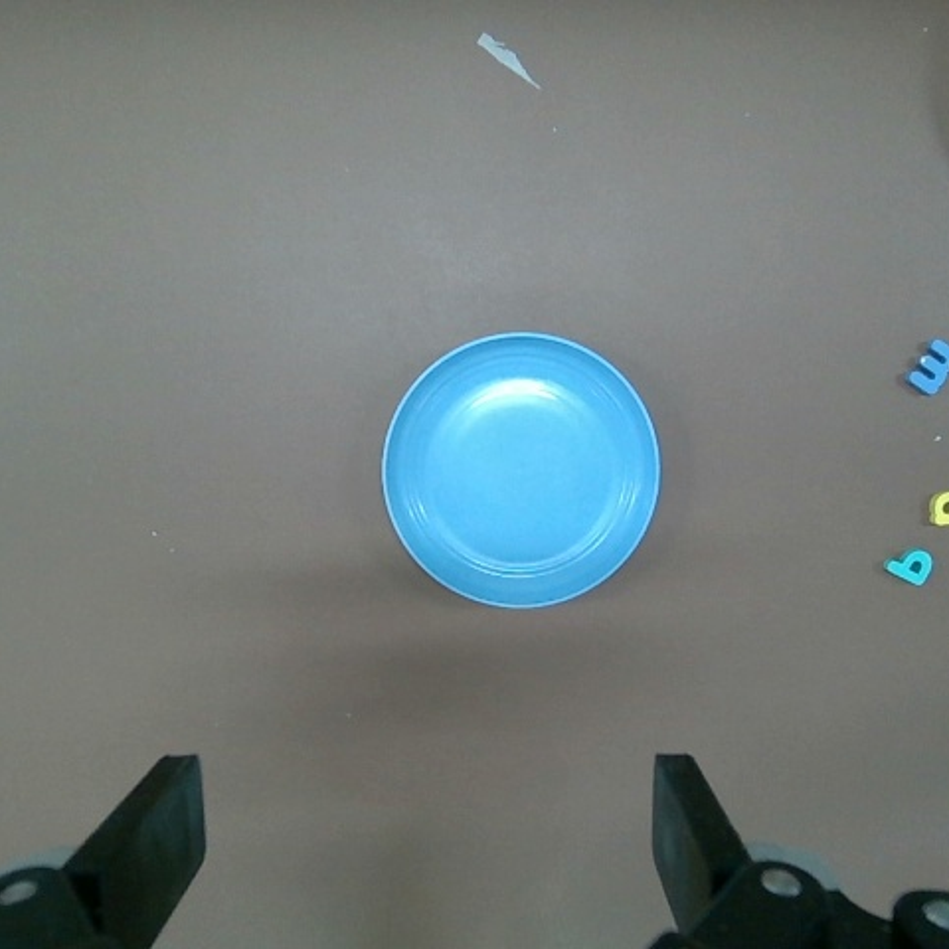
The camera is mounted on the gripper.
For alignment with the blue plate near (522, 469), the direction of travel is right.
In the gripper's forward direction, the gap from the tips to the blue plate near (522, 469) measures 41 centimeters.
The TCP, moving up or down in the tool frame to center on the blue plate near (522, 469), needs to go 4 centimeters up.
